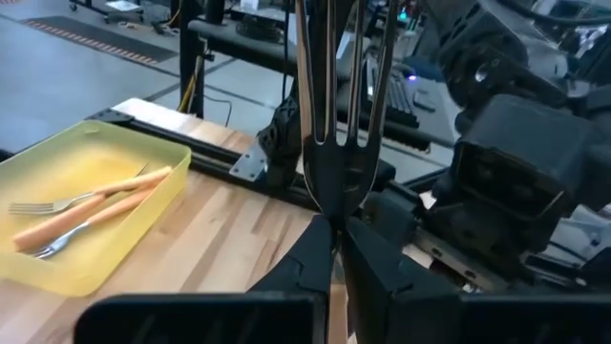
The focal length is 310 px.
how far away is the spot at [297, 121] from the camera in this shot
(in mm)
~471 millimetres
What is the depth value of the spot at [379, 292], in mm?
~63 millimetres
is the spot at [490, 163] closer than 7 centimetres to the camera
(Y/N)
N
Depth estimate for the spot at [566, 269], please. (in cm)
~55.8 centimetres
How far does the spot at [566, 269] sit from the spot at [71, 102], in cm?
~282.7 centimetres
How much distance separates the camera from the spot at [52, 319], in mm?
~319 millimetres
